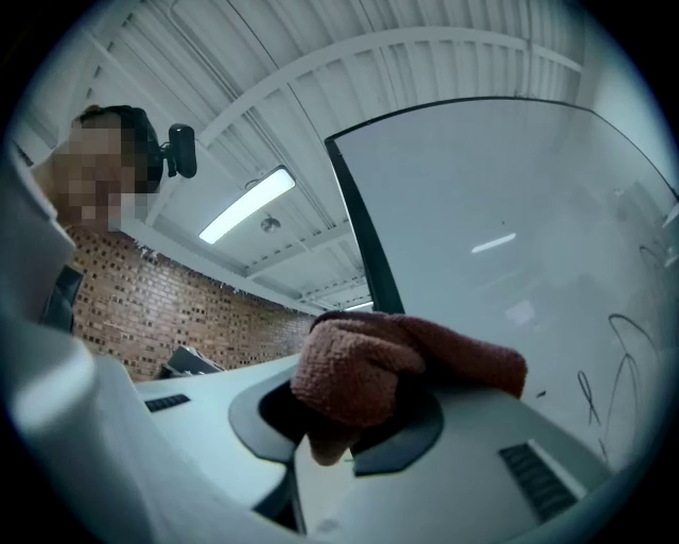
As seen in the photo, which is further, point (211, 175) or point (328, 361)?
point (211, 175)

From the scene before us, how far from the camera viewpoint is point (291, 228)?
2.04m

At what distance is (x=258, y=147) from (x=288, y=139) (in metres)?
0.27

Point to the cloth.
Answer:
[367, 372]

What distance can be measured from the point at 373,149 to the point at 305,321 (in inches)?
150.84

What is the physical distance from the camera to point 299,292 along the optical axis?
3741 millimetres

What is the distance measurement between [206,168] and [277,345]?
2.75 m

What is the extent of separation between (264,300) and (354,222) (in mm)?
2945

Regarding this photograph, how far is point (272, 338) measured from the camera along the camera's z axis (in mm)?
2562

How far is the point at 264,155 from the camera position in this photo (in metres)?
1.19

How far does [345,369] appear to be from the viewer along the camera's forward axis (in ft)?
0.28

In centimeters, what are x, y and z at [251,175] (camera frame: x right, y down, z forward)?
(-80.5, -89.3, 131.7)

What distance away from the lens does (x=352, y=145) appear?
0.24 metres

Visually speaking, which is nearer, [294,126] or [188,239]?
[294,126]

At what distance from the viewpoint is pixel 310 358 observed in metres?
0.09

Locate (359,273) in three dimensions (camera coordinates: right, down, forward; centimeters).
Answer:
(47.6, 9.5, 327.5)

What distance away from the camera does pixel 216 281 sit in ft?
6.47

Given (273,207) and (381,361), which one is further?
(273,207)
